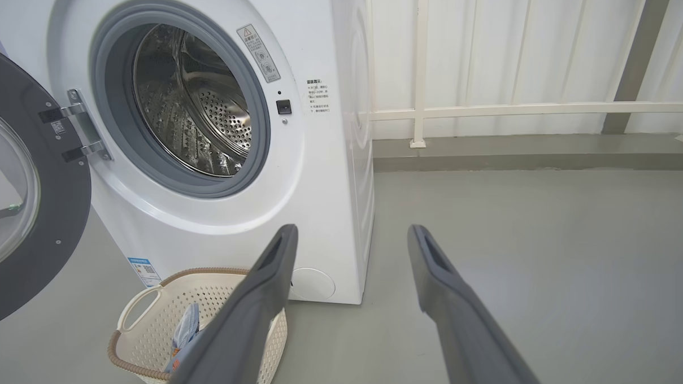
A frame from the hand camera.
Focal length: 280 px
Operator: is pixel (338, 101) more distant from the lens than pixel (416, 92)
True or false?
Robot: False
Operator: What depth does the camera see pixel (65, 151) at? Measure in millimeters.
Robot: 465 millimetres
Operator: Pixel (357, 305) vs pixel (65, 22), which is nearer the lens?
Robot: Pixel (65, 22)
